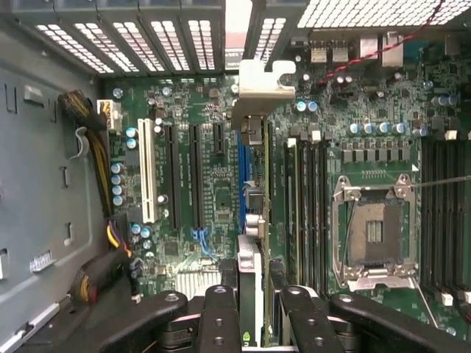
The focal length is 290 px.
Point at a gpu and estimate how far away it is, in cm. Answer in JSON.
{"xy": [251, 273], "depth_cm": 12.9}
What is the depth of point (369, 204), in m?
0.26
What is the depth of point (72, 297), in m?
0.19
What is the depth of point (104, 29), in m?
0.16
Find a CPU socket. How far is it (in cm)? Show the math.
Pixel: (376, 232)
Edges: (373, 185), (374, 288)
Size in pixels = sqrt((374 - 373)^2 + (288 - 185)^2) = 103 px
Real size ≈ 9.0 cm
Depth = focal length * real size / size in pixels = 290 * 9.0 / 103 = 25.3 cm
